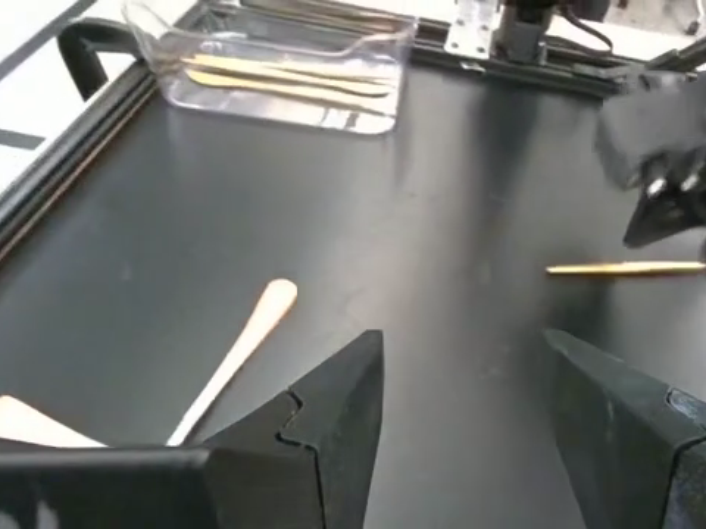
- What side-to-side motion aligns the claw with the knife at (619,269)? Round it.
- Right 6in.
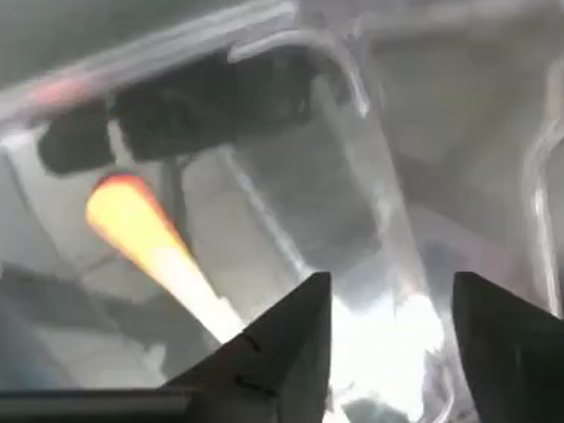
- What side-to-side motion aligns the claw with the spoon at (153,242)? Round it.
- Left 3in.
